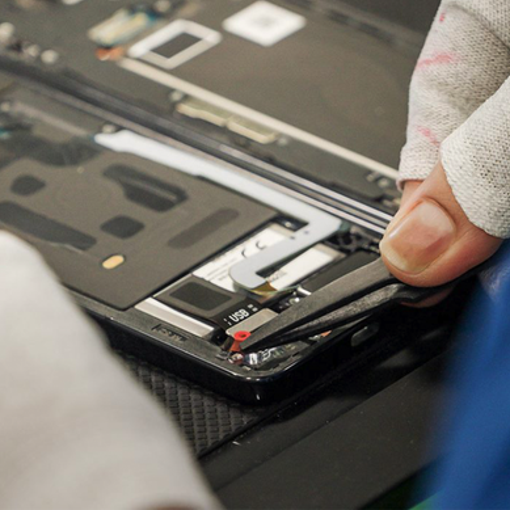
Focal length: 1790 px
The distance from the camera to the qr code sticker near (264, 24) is 18.0 in.
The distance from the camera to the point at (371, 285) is 13.5 in.
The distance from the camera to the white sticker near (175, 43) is 17.6 in.
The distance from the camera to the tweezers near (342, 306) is 13.5 in.
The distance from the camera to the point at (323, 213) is 15.2 in.
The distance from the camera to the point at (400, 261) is 13.4 in.
